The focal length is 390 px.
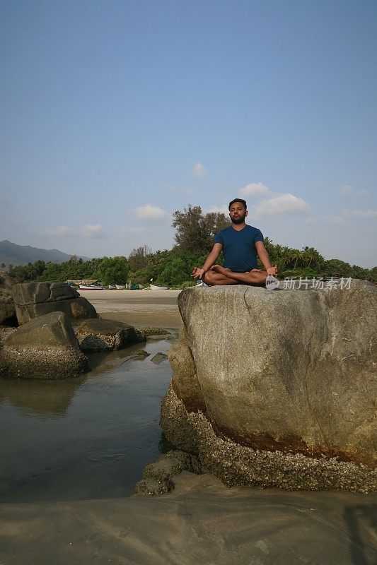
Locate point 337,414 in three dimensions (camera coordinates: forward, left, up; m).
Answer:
(4.39, -1.65, -1.48)

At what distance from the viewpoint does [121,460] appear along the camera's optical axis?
571 cm

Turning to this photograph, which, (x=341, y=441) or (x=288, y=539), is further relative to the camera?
(x=341, y=441)

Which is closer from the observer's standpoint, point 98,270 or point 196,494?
point 196,494

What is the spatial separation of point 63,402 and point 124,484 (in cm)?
395

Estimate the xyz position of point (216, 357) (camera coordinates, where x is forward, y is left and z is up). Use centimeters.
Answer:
(485, -34, -93)

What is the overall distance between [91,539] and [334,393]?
9.43ft

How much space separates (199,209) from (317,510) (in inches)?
2518

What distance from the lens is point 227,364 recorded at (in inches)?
185

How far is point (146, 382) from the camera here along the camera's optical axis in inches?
392

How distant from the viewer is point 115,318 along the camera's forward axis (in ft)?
73.4

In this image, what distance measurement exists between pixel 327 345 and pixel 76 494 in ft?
11.4

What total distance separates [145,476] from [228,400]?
4.72 ft

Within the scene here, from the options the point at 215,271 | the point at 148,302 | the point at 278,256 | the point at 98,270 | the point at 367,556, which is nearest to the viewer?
the point at 367,556

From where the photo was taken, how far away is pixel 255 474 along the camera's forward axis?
14.9 feet

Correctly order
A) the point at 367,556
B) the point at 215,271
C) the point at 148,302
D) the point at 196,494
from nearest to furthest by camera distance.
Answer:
1. the point at 367,556
2. the point at 196,494
3. the point at 215,271
4. the point at 148,302

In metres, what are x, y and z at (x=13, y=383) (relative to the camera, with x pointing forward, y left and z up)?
(9.95, 4.40, -2.54)

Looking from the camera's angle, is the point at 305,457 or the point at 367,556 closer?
the point at 367,556

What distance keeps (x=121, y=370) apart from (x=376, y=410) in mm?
8128

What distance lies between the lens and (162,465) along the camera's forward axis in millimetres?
4980

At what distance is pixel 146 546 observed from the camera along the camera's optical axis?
3156mm

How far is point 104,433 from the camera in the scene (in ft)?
22.1

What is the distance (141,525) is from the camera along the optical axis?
3465mm
